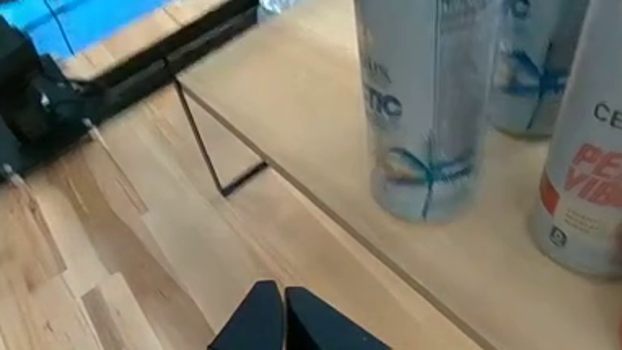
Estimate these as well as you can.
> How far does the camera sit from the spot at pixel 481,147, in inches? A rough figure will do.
11in.
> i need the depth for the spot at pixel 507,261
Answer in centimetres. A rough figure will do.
27cm.
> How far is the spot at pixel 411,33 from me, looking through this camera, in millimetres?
227mm.
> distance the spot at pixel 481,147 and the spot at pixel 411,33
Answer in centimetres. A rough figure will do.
8cm.
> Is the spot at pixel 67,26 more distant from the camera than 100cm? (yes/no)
Yes.
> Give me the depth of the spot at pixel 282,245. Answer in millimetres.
480mm.
